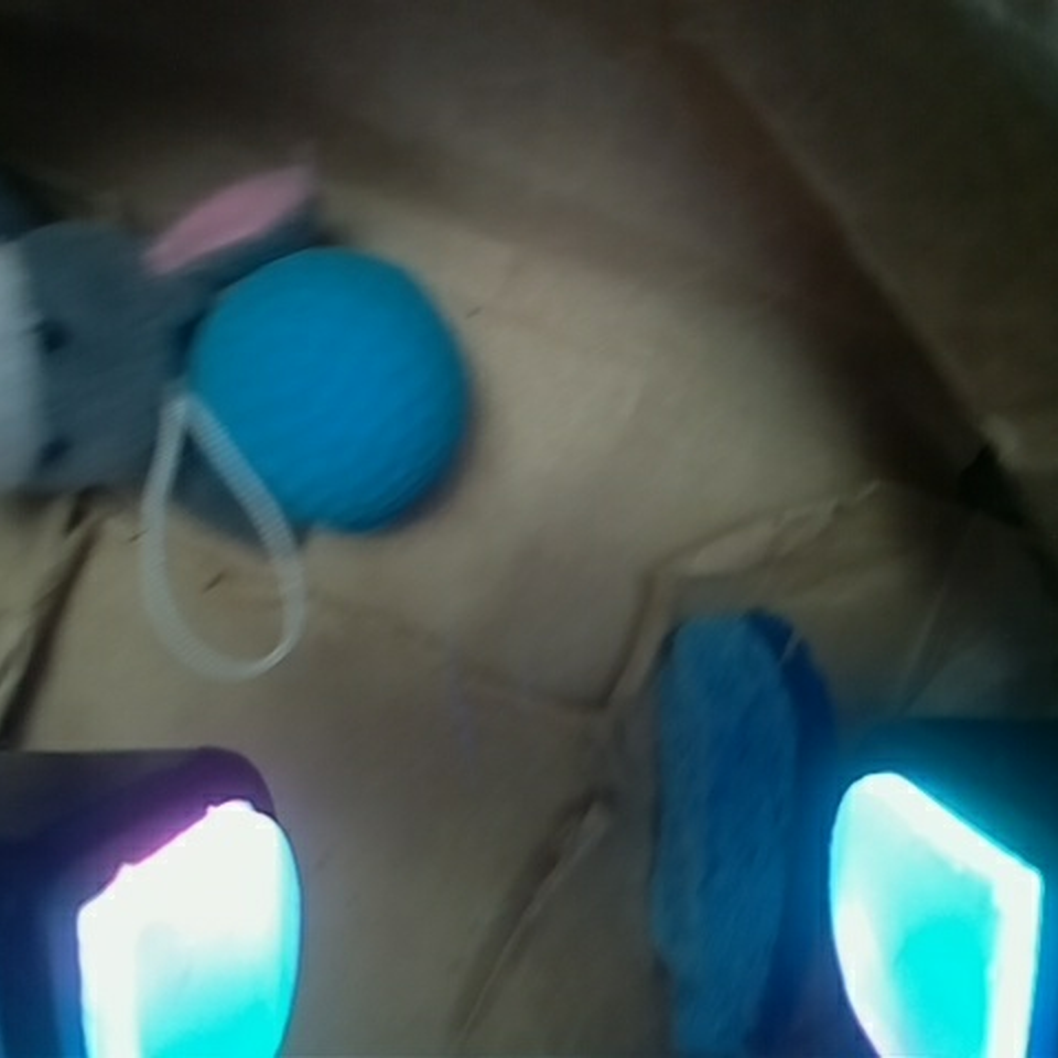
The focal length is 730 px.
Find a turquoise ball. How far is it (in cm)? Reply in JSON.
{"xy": [327, 369], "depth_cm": 9.4}
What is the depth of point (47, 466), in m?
0.10
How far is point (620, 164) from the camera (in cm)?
11.3
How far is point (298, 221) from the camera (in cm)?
10.1
